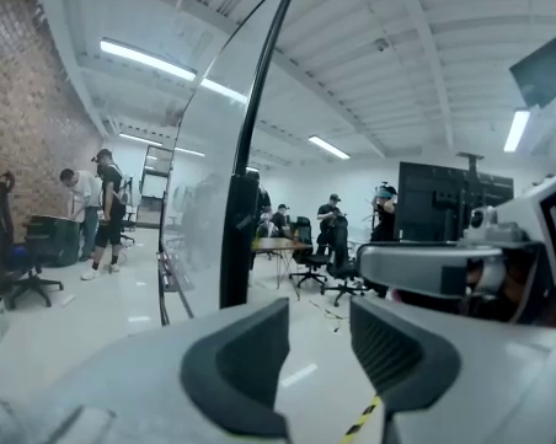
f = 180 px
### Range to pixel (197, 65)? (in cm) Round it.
182 centimeters

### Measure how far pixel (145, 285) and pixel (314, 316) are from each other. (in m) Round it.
1.99 meters

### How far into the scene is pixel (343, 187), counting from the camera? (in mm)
3860 millimeters

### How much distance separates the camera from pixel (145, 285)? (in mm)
2004 millimeters

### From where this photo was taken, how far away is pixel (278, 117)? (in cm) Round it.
296 centimeters

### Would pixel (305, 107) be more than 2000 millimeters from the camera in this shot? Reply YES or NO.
YES

